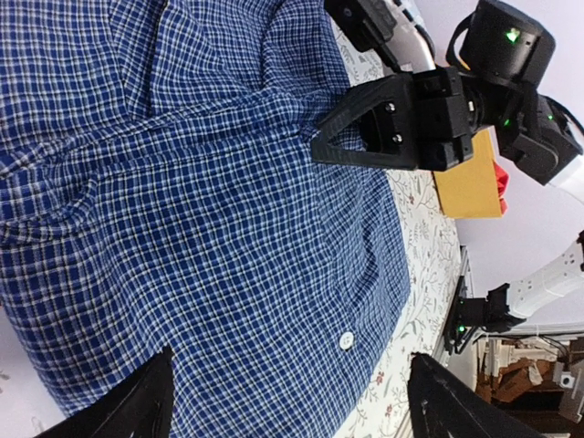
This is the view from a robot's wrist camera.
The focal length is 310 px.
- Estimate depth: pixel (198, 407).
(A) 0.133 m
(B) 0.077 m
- A
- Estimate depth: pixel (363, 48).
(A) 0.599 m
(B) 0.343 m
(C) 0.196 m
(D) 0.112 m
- C
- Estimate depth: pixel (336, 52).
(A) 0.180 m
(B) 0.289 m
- B
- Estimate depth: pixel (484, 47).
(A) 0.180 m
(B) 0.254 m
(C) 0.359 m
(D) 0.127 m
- A
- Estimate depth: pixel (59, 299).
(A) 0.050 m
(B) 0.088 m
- B
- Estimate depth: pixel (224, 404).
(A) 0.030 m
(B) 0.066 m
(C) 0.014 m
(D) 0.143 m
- D
